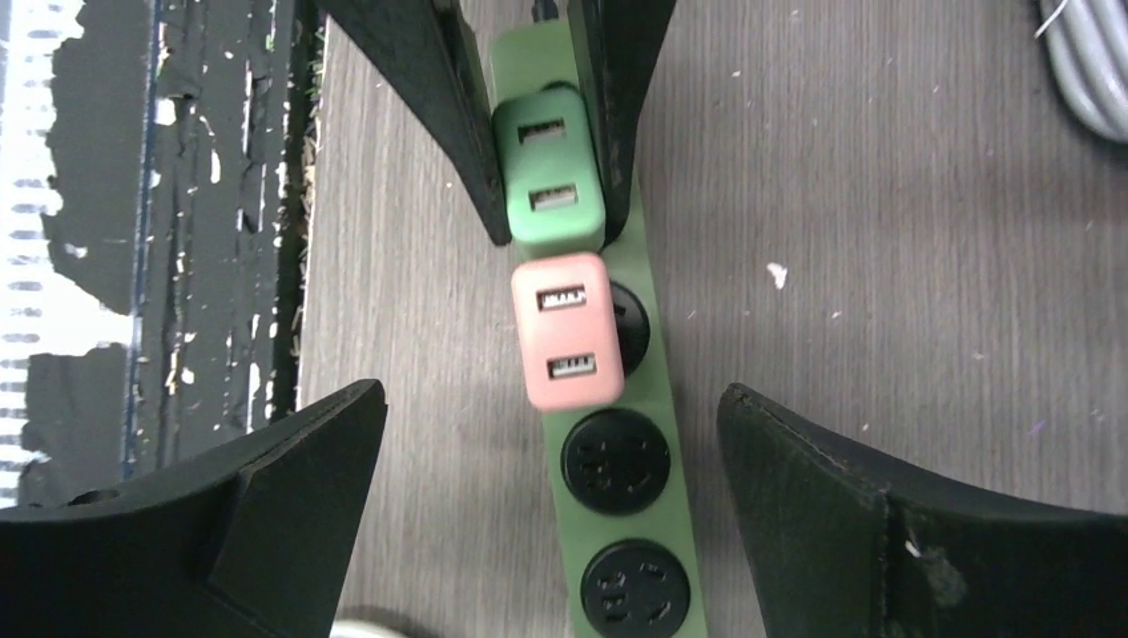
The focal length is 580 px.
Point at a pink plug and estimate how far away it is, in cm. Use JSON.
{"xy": [562, 285], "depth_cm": 14.9}
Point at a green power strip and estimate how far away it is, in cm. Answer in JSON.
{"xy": [530, 56], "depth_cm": 20.3}
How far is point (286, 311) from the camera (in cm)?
23.7
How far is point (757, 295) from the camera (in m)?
0.226
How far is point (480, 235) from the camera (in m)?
0.234
